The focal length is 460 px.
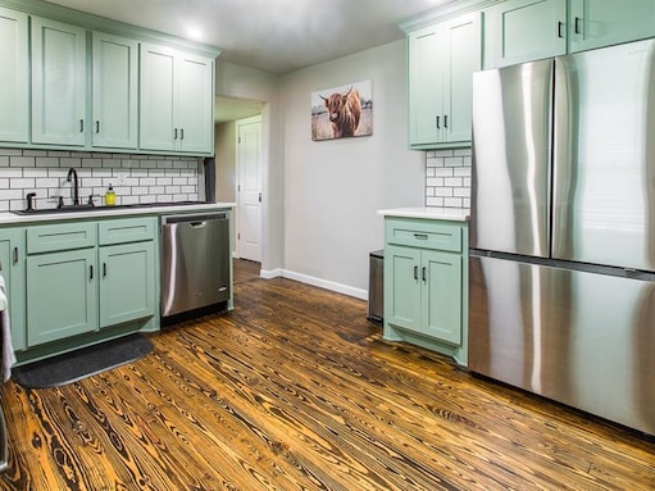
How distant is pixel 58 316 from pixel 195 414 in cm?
135

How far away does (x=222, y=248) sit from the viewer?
389cm

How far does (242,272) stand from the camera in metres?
5.72

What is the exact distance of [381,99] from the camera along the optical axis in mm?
4199

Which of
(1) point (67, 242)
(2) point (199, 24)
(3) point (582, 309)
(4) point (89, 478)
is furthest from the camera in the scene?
(2) point (199, 24)

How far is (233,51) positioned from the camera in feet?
13.9

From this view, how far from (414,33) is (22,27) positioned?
2.67 metres

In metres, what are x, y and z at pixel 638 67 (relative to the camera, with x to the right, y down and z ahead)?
(1.35, -0.78, 2.05)

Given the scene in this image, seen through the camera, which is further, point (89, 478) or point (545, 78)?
point (545, 78)

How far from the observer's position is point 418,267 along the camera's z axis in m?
3.08

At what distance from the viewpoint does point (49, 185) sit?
337cm

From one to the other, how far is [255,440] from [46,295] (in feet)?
5.83

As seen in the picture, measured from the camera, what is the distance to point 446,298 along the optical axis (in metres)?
2.93

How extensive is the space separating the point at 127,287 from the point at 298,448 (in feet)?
6.38

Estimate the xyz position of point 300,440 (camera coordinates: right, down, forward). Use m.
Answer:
(-0.12, 0.88, 2.06)

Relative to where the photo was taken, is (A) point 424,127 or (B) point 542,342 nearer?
(B) point 542,342

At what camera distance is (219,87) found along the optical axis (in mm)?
4600

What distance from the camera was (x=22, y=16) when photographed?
2894mm

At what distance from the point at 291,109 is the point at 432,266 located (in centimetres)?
290

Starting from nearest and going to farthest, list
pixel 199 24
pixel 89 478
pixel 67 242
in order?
pixel 89 478
pixel 67 242
pixel 199 24

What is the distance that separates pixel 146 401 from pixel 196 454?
0.59m

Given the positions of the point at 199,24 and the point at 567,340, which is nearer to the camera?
the point at 567,340

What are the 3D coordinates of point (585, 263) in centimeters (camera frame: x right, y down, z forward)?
(124, 9, 226)
